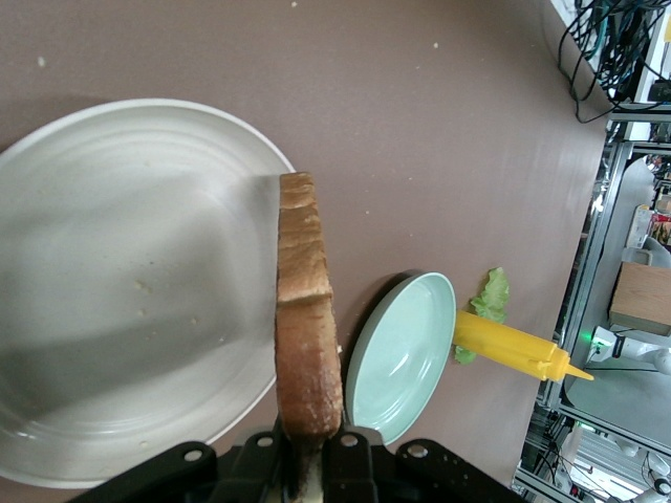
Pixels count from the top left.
(1) the bread slice near (305, 336) how wide
A rough figure will do. Spell it out.
Solution: Seventeen millimetres.
(2) In this picture, how far from the camera is the bread slice near (305, 336)? A rough figure will do. Spell it out.
Solution: One hundred eighteen millimetres.
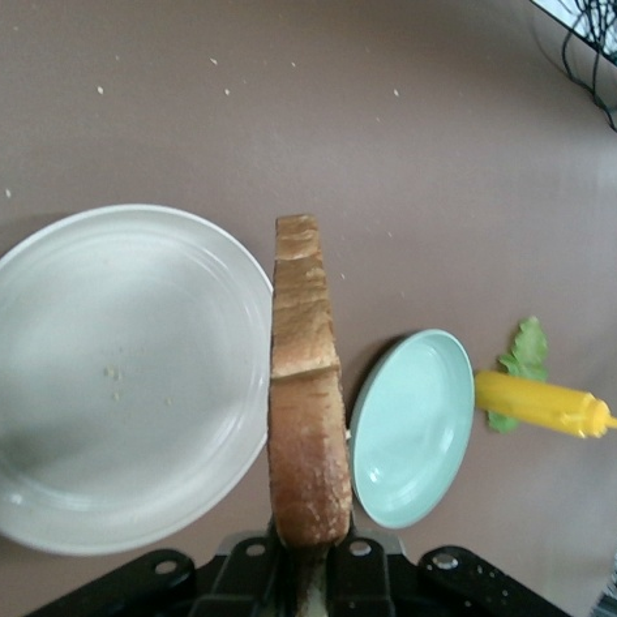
(3) the slice near (305, 391) how wide
A rough figure will do. Spell it out.
Solution: Seventeen millimetres.
(4) In this picture, how far from the camera is the slice near (305, 391)? A rough figure will do. Spell it out.
Solution: One hundred twenty-two millimetres.
